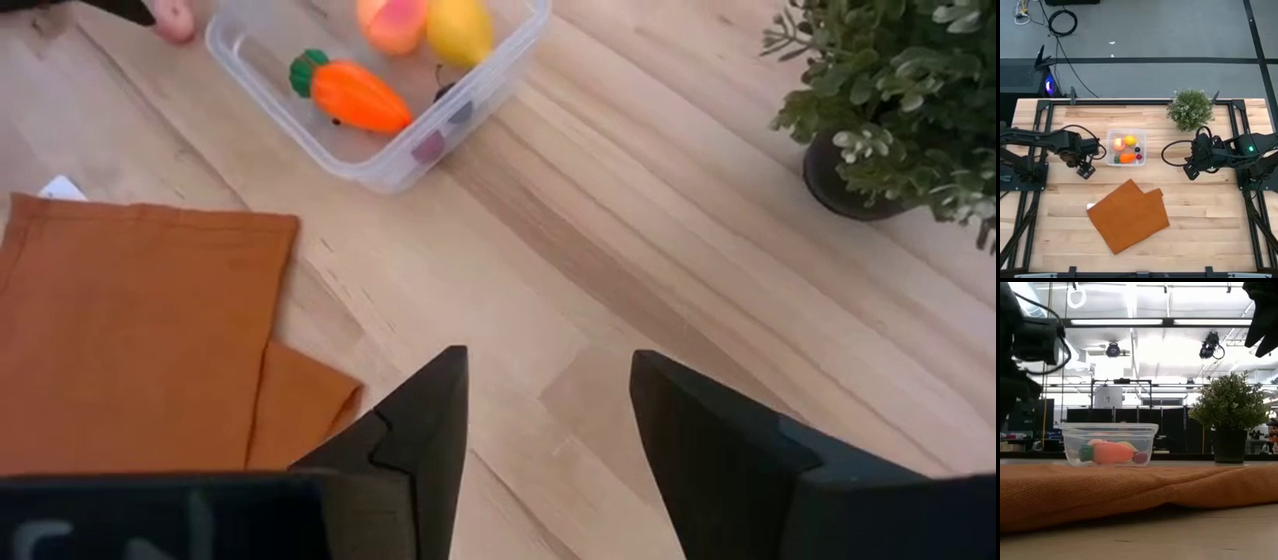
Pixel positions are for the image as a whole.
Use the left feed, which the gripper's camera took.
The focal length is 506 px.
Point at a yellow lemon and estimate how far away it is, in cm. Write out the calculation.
Position in the image: (459, 25)
Endpoints: (427, 34), (492, 34)
Apparent size = 492 - 427 = 65 px
Actual size ≈ 4.5 cm
Distance from the camera = focal length · actual size / apparent size = 506 · 4.5 / 65 = 35.0 cm
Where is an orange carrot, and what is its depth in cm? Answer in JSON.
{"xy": [357, 93], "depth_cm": 32.5}
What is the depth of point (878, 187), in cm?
18.5
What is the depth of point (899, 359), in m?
0.272
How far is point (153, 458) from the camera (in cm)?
31.0
